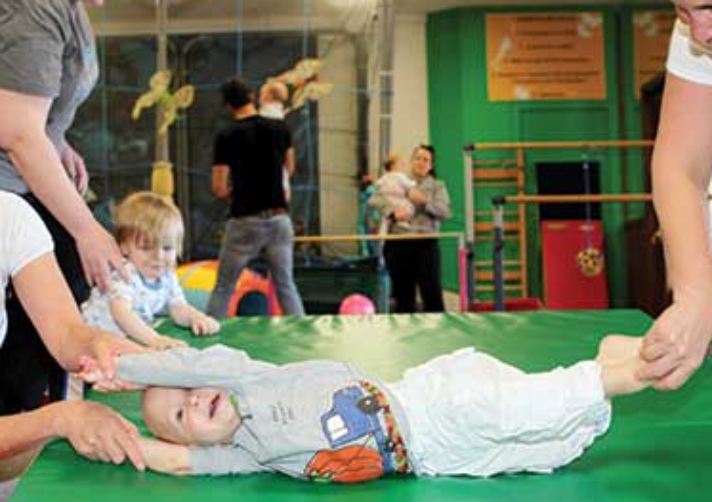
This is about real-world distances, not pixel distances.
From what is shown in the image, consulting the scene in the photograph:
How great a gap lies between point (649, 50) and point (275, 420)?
26.5 feet

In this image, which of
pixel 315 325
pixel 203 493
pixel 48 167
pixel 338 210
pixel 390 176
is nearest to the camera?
pixel 203 493

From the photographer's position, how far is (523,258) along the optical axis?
28.5 feet

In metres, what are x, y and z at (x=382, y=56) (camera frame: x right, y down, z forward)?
(0.20, -1.47, 7.61)

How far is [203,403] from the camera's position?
1.55m

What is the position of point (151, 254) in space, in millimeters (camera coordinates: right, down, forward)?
(-591, 10, 2972)

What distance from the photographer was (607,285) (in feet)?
29.0

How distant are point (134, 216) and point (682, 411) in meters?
1.71

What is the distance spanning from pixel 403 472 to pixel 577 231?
23.9 ft

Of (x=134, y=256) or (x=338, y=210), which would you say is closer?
(x=134, y=256)

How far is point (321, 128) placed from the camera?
800cm

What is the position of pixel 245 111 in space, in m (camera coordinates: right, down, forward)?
(-0.51, -0.64, 4.66)

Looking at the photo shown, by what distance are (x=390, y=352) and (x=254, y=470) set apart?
90 centimetres

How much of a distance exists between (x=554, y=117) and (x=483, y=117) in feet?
2.10

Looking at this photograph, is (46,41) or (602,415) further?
(46,41)

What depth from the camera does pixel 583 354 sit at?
2.29 m

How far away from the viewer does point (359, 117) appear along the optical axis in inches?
316

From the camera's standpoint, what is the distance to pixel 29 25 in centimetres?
215

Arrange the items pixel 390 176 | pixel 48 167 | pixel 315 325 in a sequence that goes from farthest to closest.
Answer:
1. pixel 390 176
2. pixel 315 325
3. pixel 48 167

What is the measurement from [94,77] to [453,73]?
6.66m

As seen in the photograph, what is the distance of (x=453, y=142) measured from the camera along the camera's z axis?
892 centimetres

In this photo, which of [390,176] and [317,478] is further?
[390,176]

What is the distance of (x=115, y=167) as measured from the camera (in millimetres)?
8237
